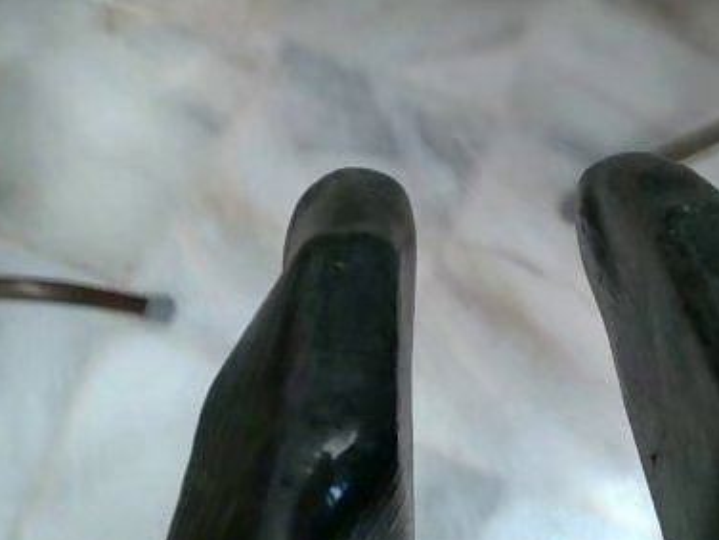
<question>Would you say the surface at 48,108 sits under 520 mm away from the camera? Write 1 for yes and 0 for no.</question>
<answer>0</answer>
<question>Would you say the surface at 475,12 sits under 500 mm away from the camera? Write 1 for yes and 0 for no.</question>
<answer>0</answer>
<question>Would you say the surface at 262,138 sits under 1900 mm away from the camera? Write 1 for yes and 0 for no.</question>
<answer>1</answer>
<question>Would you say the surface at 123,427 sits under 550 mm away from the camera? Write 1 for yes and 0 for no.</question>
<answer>0</answer>
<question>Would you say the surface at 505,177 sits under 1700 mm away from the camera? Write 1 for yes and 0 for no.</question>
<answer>1</answer>
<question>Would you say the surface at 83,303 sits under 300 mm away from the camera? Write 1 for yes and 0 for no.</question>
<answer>0</answer>
